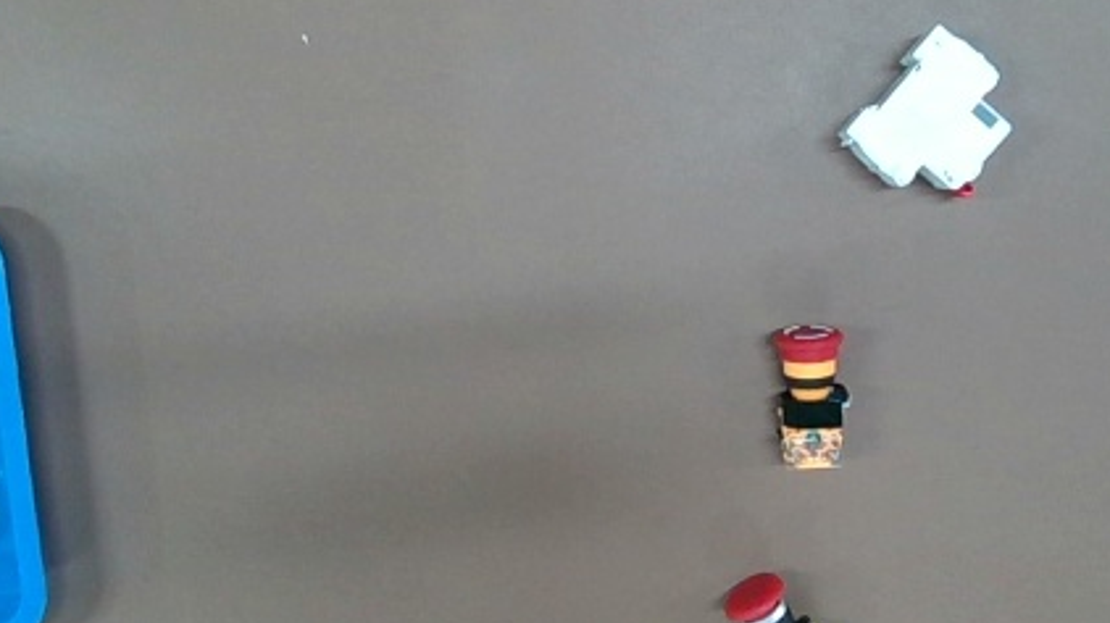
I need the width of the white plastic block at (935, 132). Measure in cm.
8.0 centimetres
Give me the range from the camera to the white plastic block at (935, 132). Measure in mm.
537 millimetres
